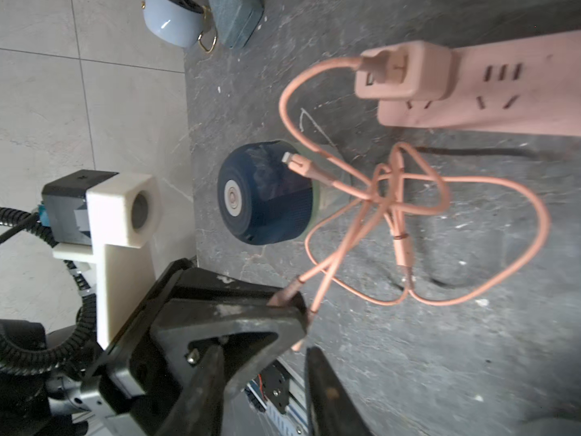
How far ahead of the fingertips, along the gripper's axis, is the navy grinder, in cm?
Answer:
13.1 centimeters
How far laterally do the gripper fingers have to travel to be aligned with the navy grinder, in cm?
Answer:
left: 0.3 centimeters
